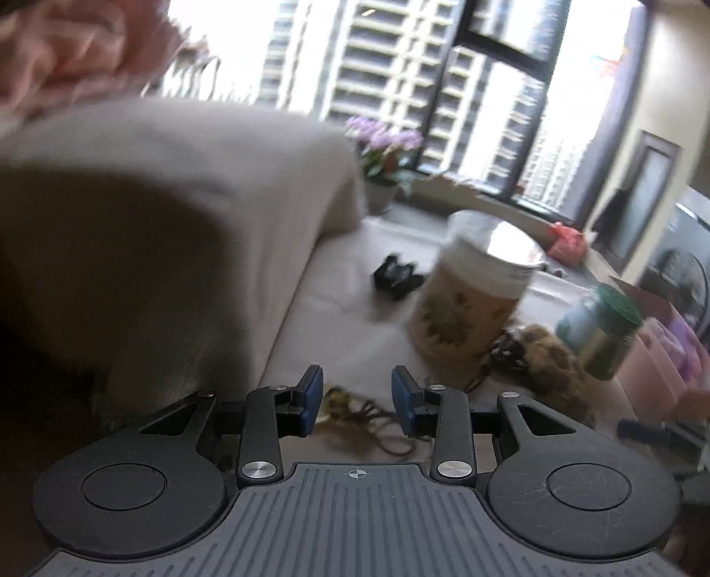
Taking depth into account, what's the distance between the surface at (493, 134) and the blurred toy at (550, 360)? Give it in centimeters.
Looks like 219.7 centimeters.

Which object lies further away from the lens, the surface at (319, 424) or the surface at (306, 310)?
I think the surface at (306, 310).

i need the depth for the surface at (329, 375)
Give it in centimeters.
22.6 centimeters.

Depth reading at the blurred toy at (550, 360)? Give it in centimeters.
The depth is 23.7 centimeters.

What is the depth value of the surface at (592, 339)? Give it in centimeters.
About 25.1 centimeters from the camera.

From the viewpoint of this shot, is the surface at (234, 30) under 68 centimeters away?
no

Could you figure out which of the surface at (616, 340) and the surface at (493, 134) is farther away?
The surface at (493, 134), it's more distant.

